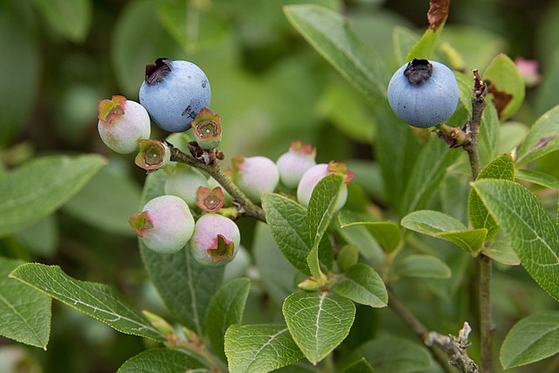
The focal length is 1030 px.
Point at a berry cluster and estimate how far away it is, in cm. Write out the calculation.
Position in the image: (188, 184)
Opposite edges: (113, 97), (338, 209)
Apparent size = sqrt((338 - 113)**2 + (209 - 97)**2) = 251 px
Actual size ~ 3.3 cm
Depth = focal length * actual size / apparent size = 1030 * 3.3 / 251 = 13.5 cm
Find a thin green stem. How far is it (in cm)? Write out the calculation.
Position in the image: (223, 182)
Opposite edges: (171, 148), (265, 217)
Apparent size = sqrt((265 - 171)**2 + (217 - 148)**2) = 117 px
Actual size ~ 1.6 cm
Depth = focal length * actual size / apparent size = 1030 * 1.6 / 117 = 14.1 cm
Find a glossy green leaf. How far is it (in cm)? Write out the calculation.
Position in the image: (179, 273)
Opposite edges: (146, 179), (202, 333)
Apparent size = sqrt((202 - 146)**2 + (333 - 179)**2) = 164 px
Actual size ~ 2.6 cm
Depth = focal length * actual size / apparent size = 1030 * 2.6 / 164 = 16.3 cm
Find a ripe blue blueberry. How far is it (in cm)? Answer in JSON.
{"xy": [174, 93], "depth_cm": 13.3}
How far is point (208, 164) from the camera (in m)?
0.137
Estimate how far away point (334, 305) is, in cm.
14.1
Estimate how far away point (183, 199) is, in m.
0.141
